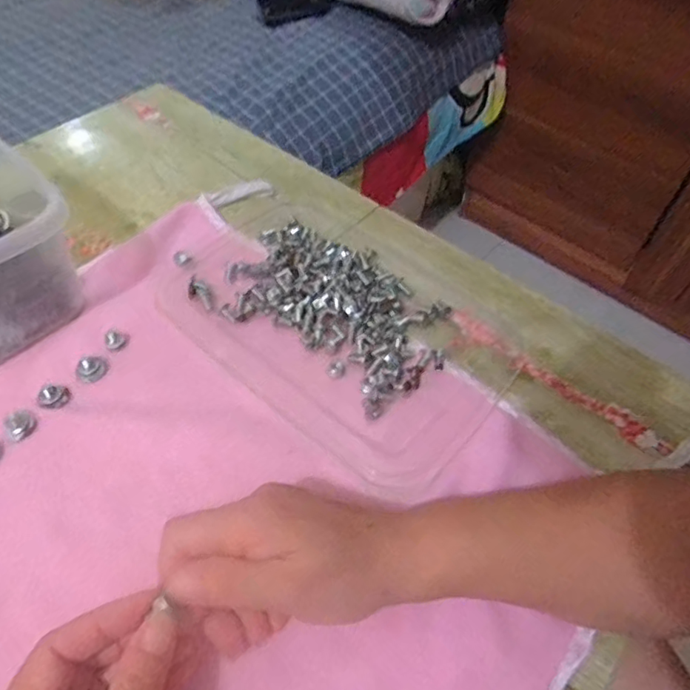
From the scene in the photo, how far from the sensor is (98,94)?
0.719m

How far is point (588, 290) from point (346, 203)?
4.780 ft

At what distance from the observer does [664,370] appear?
1.213 ft

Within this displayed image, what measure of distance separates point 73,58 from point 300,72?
33.6cm

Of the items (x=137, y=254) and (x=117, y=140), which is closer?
(x=137, y=254)

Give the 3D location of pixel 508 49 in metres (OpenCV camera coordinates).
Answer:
(0.296, -0.532, 0.975)

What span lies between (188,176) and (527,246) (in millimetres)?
1480

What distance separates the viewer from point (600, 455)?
0.332 meters

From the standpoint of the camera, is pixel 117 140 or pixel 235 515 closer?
pixel 235 515

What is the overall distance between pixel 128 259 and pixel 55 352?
0.086m

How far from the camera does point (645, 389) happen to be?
1.188ft

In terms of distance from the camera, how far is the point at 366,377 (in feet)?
1.129

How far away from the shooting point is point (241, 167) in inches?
18.84

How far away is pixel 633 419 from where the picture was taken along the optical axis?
351 mm

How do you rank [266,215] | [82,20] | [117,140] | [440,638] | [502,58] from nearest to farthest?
[440,638], [266,215], [117,140], [82,20], [502,58]

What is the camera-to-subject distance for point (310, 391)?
34.1 cm

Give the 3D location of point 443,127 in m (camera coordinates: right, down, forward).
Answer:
(0.186, -0.411, 1.026)

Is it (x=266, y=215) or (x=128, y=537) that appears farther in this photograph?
(x=266, y=215)

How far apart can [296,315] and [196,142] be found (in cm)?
23.8

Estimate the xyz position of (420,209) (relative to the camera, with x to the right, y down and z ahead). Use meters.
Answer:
(0.261, -0.467, 1.867)

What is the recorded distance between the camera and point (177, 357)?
350 millimetres

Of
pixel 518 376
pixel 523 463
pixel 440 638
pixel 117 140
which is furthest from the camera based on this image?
pixel 117 140

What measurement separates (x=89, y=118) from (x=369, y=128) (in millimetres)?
433
